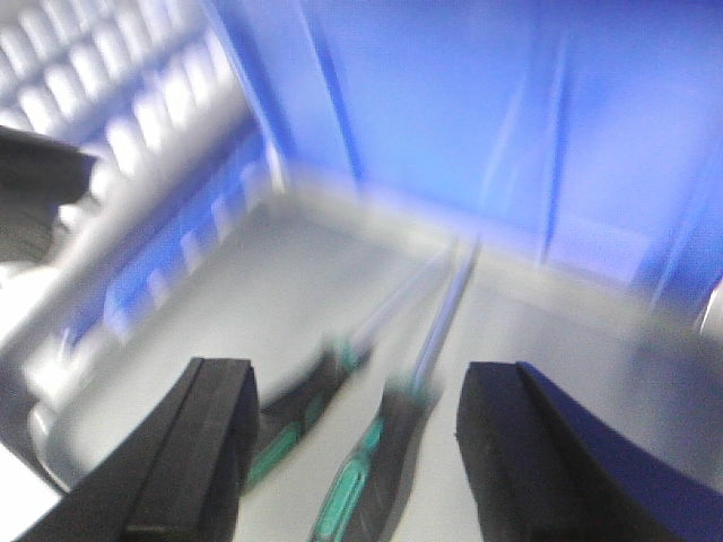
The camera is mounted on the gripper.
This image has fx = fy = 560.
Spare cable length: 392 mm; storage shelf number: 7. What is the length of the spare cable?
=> 392 mm
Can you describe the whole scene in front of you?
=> Two tools that look like screwdrivers, with black and green handles, lie side by side on a pale grey surface that looks like a tray. Behind them is a bright blue, shiny wall, and a pale structure with rows of slots is at the upper left. Two dark gripper fingers reach in from the bottom of the view, and the picture is rather blurry.
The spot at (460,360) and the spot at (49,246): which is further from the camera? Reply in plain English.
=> Between the spot at (460,360) and the spot at (49,246), the more distant from the lens is the spot at (460,360).
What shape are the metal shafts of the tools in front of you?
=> Long, thin and straight
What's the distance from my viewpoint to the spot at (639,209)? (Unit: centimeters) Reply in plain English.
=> The camera is separated from the spot at (639,209) by 28 cm.
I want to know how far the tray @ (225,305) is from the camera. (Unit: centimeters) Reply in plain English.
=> The distance from the camera to the tray @ (225,305) is 41 cm.
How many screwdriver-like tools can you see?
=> Two
